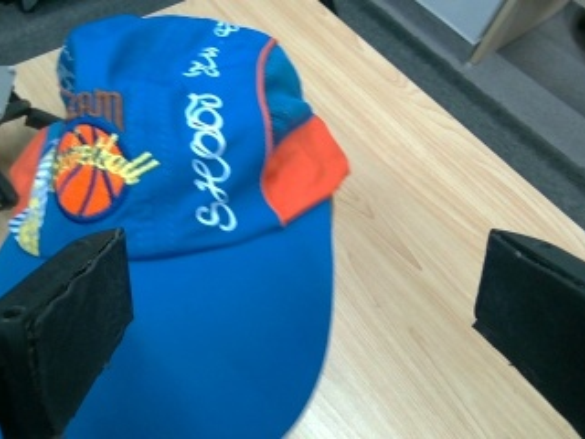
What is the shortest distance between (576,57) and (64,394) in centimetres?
195.7

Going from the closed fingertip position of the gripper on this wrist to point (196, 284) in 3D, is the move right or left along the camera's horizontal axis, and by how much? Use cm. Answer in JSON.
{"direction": "left", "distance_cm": 3.4}

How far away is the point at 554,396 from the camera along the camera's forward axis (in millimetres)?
75

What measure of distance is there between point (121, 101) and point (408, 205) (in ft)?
1.207

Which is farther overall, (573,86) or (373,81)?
(573,86)

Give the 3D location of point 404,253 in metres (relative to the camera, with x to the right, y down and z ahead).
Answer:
(0.115, 0.035, 0.418)

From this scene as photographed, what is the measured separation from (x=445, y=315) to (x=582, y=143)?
128.7 centimetres

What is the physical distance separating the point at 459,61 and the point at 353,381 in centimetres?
143.3

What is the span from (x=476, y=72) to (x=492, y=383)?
53.55 inches

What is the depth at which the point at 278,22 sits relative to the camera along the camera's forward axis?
0.559m

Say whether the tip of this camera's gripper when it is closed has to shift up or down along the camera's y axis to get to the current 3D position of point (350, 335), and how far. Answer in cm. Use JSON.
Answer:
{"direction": "down", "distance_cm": 10.1}

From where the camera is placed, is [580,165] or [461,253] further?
[580,165]

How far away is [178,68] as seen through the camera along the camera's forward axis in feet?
0.534

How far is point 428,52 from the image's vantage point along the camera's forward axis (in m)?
1.473

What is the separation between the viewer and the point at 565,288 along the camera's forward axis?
0.235 ft

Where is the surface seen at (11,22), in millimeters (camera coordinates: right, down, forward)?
(-1000, -701, 1344)

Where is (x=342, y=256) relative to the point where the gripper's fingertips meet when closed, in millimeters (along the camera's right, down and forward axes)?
(48, 32, 294)

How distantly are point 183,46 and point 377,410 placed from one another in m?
0.319

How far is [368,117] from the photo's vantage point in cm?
49.7

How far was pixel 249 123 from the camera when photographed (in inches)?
5.59

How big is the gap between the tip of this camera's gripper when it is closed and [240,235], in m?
0.035

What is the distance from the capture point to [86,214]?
4.99 inches

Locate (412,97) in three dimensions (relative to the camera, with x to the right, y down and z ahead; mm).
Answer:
(154, -157, 522)

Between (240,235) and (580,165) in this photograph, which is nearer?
(240,235)

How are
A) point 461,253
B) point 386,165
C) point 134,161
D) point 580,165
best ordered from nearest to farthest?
point 134,161
point 461,253
point 386,165
point 580,165

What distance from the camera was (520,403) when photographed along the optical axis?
0.364 metres

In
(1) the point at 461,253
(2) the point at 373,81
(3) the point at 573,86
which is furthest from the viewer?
(3) the point at 573,86
